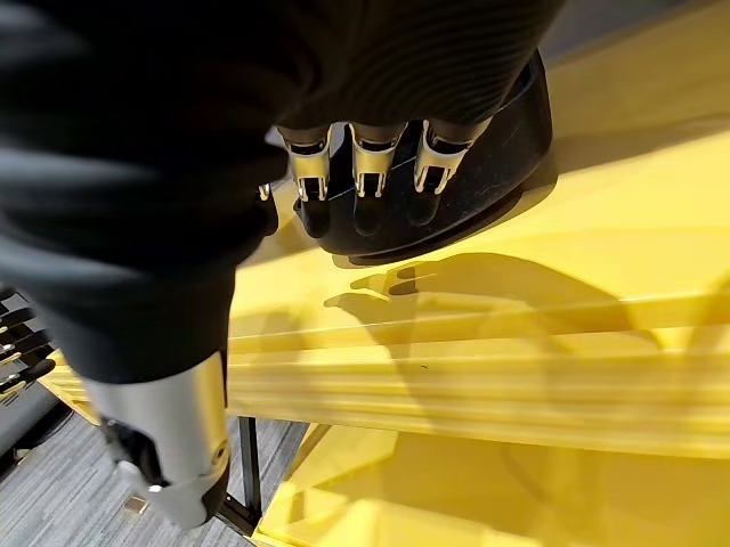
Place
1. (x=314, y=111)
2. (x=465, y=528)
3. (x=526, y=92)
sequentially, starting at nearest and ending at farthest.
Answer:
1. (x=314, y=111)
2. (x=526, y=92)
3. (x=465, y=528)

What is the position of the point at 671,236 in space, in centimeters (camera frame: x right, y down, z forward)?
(12.4, -2.1, 13.8)

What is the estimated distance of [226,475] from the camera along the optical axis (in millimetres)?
93

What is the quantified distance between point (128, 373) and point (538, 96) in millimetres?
222

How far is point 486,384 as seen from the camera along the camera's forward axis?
0.422ft

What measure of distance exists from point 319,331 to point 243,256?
0.124 metres

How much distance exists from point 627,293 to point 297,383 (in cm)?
14.5

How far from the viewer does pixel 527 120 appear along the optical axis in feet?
0.625

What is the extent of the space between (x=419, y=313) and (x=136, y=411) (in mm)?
128

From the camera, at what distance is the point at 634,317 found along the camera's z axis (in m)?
0.122

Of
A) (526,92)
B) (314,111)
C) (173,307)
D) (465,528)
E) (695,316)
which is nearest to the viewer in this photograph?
(173,307)

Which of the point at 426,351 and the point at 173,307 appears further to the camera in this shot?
the point at 426,351

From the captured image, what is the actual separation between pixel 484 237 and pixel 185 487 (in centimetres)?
17.9

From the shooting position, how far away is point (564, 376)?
11.4 centimetres

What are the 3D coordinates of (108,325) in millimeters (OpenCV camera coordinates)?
(-37, 5, 57)

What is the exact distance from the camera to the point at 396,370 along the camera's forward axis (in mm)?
146

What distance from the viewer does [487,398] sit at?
0.132 meters

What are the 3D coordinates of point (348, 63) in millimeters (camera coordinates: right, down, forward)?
(0, -41, 65)

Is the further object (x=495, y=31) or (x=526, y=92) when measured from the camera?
(x=526, y=92)

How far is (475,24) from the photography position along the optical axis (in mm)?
62

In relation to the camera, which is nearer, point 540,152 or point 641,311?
point 641,311

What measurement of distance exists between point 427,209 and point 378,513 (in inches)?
18.33

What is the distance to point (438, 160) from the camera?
0.423 ft
